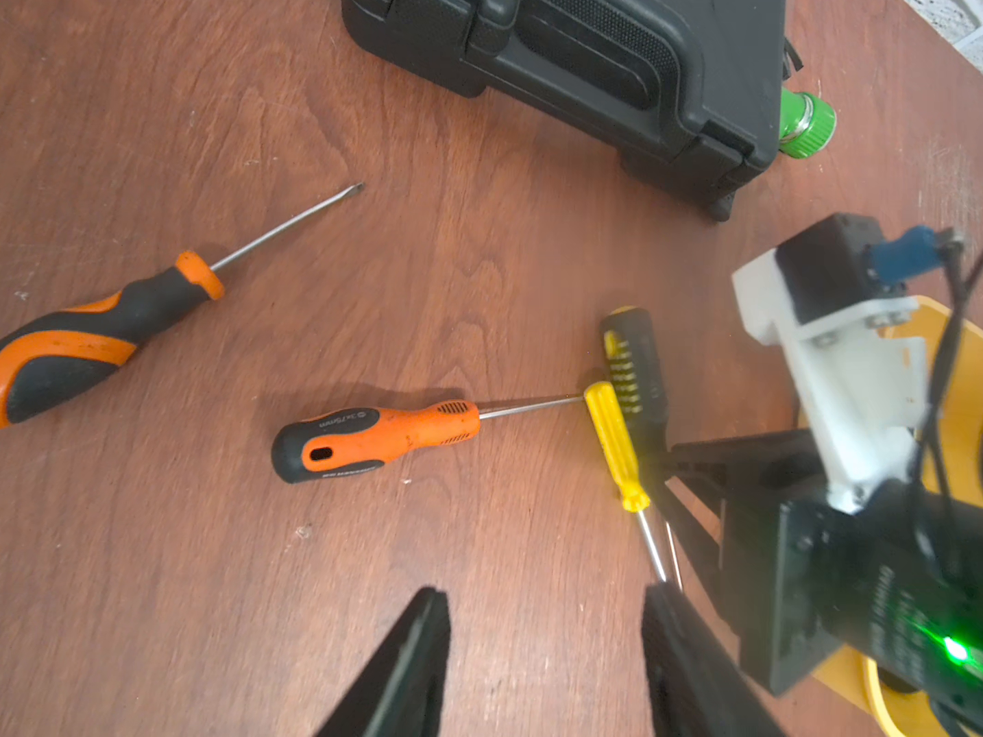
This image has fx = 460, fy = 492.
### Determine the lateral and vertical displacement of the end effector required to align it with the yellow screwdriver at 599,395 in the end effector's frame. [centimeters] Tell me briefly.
Go 2.6 cm to the right and 5.0 cm down.

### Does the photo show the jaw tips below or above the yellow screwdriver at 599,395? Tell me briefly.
In the photo, the jaw tips are below the yellow screwdriver at 599,395.

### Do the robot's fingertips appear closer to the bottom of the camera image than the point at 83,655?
No.

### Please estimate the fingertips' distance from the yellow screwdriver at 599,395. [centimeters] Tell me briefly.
It measures 15.7 cm.

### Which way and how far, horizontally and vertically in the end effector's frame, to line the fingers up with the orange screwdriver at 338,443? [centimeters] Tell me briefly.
Move 8.4 cm to the left and 2.9 cm down.

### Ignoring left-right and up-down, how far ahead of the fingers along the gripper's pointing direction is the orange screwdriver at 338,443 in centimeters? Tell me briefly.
8.4 cm ahead.

